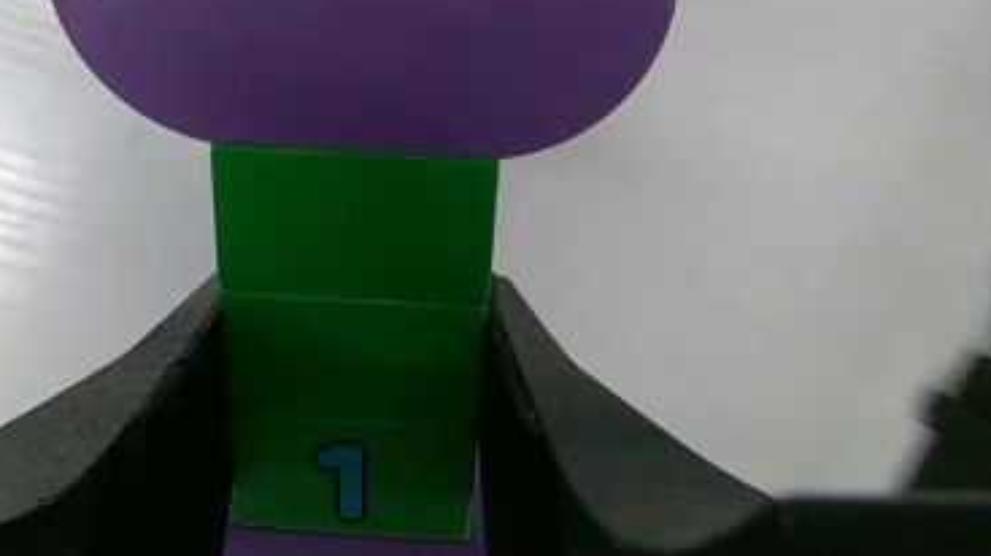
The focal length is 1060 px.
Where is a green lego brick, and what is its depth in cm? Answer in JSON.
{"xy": [330, 225], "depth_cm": 12.1}
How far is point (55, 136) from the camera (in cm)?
30.4
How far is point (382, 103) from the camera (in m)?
0.110
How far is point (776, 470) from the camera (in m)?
0.381
